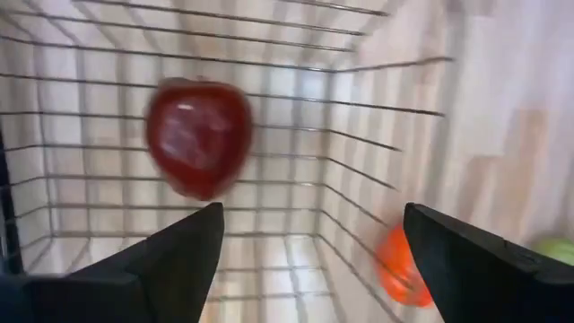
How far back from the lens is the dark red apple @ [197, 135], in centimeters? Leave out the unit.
17.6
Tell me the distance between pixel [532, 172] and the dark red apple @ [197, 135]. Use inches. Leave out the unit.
13.5
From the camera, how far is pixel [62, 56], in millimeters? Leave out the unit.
215
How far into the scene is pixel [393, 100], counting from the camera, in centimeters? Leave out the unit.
26.5
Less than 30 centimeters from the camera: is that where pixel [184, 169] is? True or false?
true
